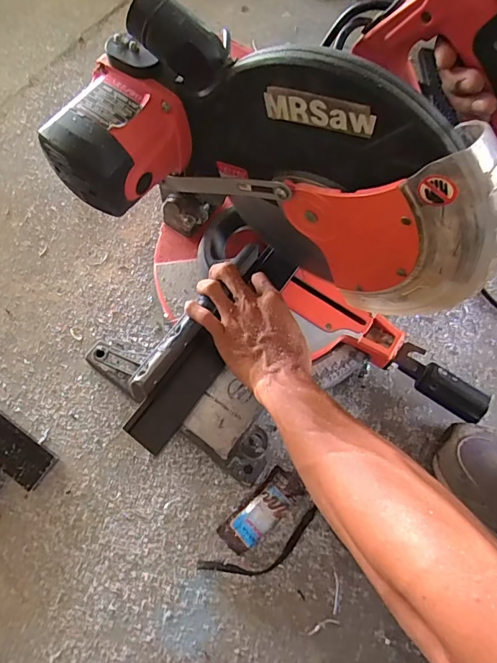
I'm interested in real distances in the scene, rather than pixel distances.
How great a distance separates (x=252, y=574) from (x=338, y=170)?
0.423 m

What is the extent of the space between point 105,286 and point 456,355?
0.480 metres

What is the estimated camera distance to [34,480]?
505 millimetres

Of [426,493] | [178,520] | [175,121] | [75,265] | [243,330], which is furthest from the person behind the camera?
[75,265]

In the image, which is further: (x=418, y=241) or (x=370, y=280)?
(x=370, y=280)

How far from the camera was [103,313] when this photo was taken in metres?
0.589

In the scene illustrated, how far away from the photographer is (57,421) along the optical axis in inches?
21.21

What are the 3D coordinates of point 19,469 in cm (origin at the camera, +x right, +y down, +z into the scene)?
(-26.2, 15.4, 50.6)

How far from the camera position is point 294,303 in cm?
53.4

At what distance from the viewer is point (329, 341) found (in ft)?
1.711

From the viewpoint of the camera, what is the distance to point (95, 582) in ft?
1.603

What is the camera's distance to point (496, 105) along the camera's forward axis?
0.316 meters

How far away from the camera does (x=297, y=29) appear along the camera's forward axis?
32.26 inches

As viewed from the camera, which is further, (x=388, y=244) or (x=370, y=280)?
(x=370, y=280)

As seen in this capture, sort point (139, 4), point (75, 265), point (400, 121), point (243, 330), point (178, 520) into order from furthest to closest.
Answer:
1. point (75, 265)
2. point (178, 520)
3. point (243, 330)
4. point (139, 4)
5. point (400, 121)

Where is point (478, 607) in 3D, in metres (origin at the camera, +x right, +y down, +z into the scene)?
(0.094, 0.112, 0.199)

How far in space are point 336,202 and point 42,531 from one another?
1.531 ft

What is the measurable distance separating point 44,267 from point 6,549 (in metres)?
0.349

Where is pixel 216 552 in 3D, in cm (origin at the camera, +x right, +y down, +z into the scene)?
(-3.6, 23.8, 50.7)

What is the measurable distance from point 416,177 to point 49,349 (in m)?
0.479

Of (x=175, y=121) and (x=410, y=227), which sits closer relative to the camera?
(x=410, y=227)

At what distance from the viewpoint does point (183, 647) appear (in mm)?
478

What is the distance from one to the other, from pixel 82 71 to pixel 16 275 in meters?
0.415
